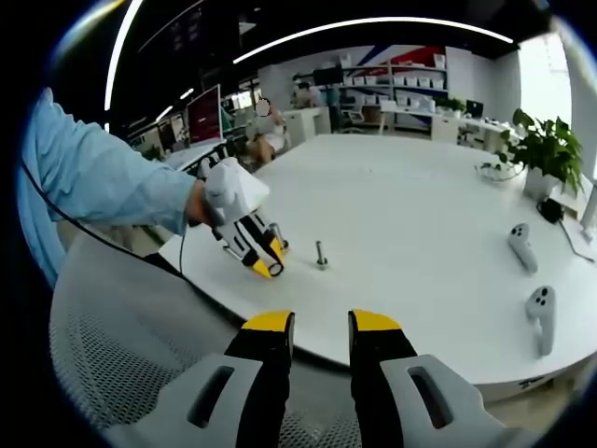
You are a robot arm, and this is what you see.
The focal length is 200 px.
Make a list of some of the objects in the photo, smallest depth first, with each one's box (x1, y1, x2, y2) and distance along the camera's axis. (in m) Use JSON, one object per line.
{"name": "metal bolt", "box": [316, 241, 327, 269], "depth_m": 0.342}
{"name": "white desk", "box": [183, 134, 597, 393], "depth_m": 0.390}
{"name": "white desk", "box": [164, 138, 223, 171], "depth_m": 0.677}
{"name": "computer monitor", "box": [187, 84, 223, 144], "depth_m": 0.682}
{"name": "green potted plant", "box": [435, 97, 465, 118], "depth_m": 2.114}
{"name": "white desk", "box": [379, 100, 520, 152], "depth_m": 2.147}
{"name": "computer monitor", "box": [312, 65, 343, 86], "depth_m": 3.182}
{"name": "white desk", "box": [282, 106, 331, 147], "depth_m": 3.336}
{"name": "office chair", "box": [340, 97, 365, 133], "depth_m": 4.499}

